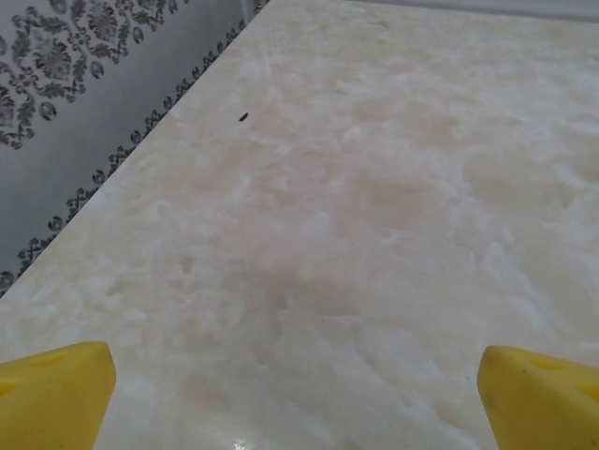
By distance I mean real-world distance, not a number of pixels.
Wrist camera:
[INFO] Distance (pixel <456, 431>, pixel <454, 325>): 0.054m
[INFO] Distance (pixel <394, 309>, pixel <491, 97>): 0.215m
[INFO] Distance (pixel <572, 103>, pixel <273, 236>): 0.266m
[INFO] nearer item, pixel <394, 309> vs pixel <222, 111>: pixel <394, 309>
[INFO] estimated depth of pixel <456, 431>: 0.177m
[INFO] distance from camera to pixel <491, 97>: 0.310m
